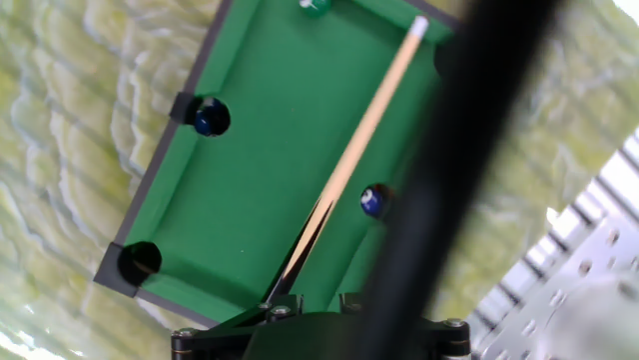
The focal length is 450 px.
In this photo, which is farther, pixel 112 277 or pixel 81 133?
pixel 81 133

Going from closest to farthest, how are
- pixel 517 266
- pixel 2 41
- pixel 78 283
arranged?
pixel 2 41, pixel 78 283, pixel 517 266

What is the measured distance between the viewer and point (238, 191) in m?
0.421

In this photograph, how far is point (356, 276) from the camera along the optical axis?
428 mm

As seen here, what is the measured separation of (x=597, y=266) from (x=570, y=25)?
268mm

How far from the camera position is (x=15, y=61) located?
1.437ft

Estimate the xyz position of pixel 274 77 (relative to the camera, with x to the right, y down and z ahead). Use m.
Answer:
(-0.045, -0.098, 0.407)

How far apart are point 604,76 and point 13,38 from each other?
60.8 cm

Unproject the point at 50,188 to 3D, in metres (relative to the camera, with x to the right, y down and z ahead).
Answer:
(-0.277, 0.002, 0.459)

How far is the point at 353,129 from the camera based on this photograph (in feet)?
1.384

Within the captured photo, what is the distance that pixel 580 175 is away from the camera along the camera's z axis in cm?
50.5

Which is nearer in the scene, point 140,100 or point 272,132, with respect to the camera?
point 272,132

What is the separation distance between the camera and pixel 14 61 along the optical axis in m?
0.438

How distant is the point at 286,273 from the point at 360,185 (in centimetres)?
10.8

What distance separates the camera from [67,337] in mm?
487

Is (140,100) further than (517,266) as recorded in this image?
No

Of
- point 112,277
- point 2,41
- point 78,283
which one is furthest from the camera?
point 78,283

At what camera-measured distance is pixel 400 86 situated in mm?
419

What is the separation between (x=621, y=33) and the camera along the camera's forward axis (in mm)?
484

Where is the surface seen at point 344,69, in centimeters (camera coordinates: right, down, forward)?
(2.0, -10.6, 41.2)

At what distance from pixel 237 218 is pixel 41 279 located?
230 millimetres

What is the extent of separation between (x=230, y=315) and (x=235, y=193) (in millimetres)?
114

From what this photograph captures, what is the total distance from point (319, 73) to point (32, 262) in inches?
13.96
